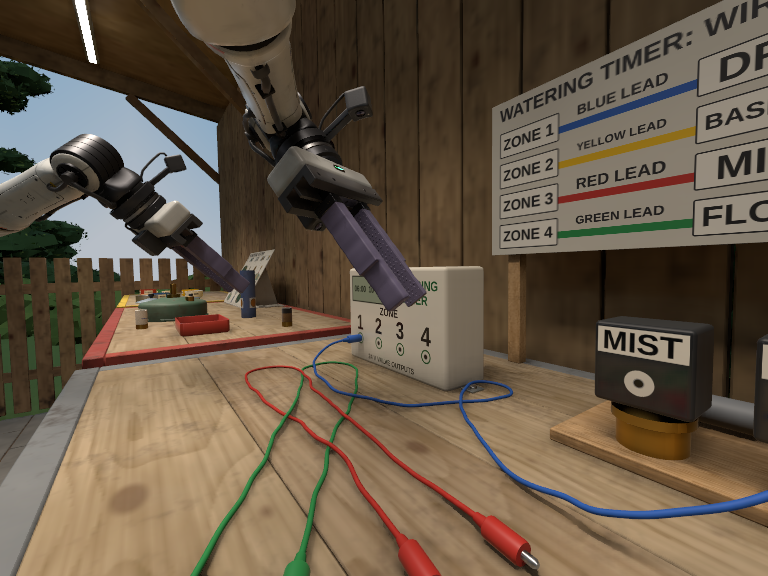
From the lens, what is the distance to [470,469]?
29.4cm

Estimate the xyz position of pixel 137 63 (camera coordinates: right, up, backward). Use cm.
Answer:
(-174.0, 158.5, -248.6)

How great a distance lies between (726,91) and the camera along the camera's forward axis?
0.378 meters

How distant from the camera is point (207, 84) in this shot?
2.686 m

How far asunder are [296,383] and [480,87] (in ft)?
2.278

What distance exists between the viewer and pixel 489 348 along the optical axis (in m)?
0.756

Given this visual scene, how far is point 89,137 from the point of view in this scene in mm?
465

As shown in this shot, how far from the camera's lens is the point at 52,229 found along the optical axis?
8.858m

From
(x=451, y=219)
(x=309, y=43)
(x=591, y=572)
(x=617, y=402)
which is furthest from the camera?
(x=309, y=43)

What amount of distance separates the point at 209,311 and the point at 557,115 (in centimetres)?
142.1

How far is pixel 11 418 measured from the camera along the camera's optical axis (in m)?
2.515

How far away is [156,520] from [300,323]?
88.0cm

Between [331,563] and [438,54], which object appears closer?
[331,563]

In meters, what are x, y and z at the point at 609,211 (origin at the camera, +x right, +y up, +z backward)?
(0.305, 0.104, -0.477)

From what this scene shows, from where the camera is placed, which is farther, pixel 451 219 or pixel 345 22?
pixel 345 22

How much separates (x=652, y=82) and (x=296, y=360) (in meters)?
0.665

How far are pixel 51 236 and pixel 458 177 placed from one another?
10167 millimetres

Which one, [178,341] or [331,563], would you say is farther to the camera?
[178,341]

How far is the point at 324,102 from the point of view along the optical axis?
1347 millimetres

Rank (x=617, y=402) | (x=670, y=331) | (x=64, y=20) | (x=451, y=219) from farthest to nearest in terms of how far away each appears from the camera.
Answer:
(x=64, y=20) → (x=451, y=219) → (x=617, y=402) → (x=670, y=331)

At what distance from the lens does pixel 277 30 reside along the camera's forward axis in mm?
218

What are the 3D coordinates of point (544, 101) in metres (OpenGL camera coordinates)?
(0.248, 0.289, -0.545)

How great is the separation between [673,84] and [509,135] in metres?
0.224
